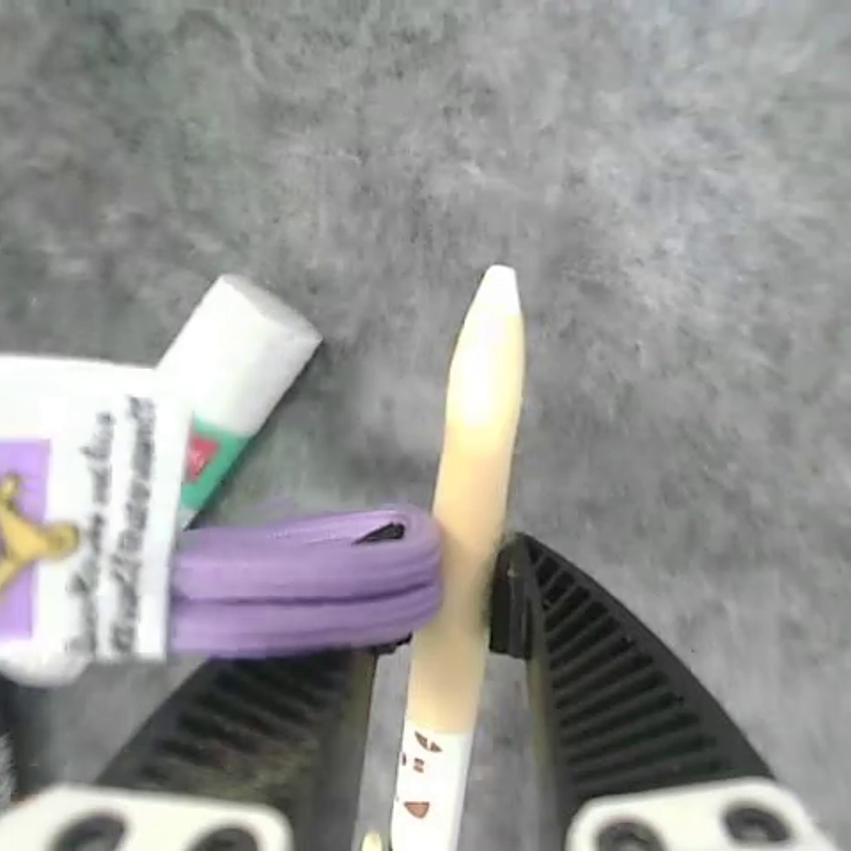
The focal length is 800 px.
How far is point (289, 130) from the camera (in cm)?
15.5
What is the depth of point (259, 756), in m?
0.083
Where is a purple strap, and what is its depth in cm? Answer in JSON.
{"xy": [289, 585], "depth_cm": 9.8}
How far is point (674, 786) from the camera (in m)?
0.082
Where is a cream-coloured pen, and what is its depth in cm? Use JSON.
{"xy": [486, 367], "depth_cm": 12.3}
